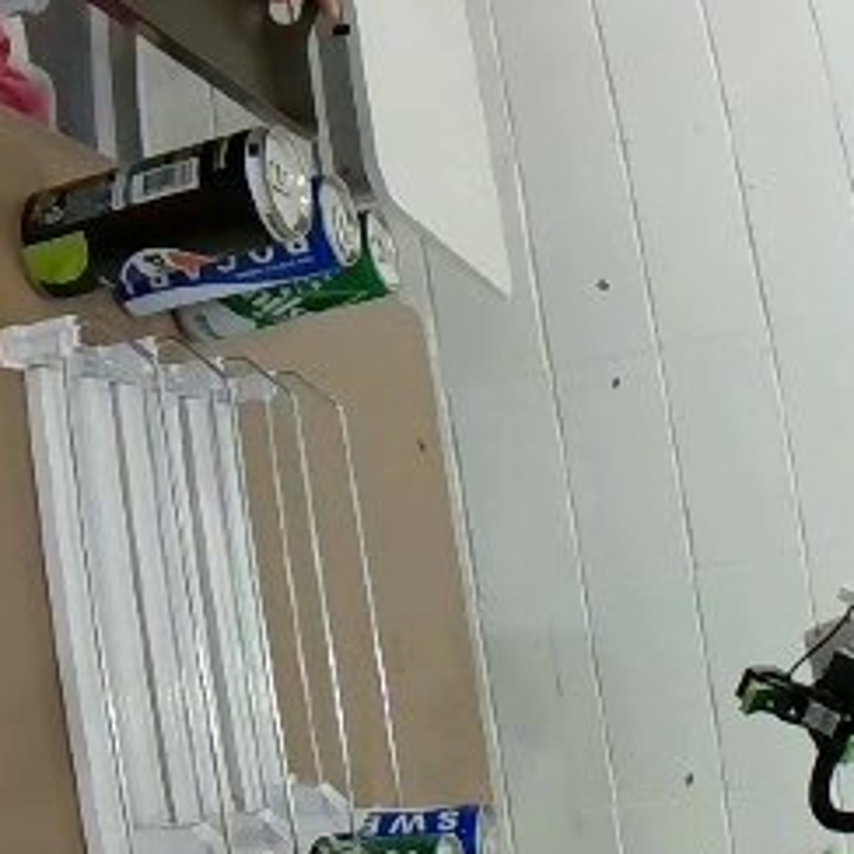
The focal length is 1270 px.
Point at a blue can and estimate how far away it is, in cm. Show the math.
Pixel: (159, 281)
Edge pixels: (128, 308), (354, 213)
Size in the image = sqrt((354 - 128)^2 + (308 - 213)^2) = 245 px
Real size: about 13.2 cm
Depth = focal length * real size / size in the image = 1270 * 13.2 / 245 = 68.4 cm
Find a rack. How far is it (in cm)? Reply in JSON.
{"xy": [197, 474], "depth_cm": 71.6}
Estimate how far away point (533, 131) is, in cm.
220.6
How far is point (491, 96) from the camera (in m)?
2.228
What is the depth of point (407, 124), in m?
1.335
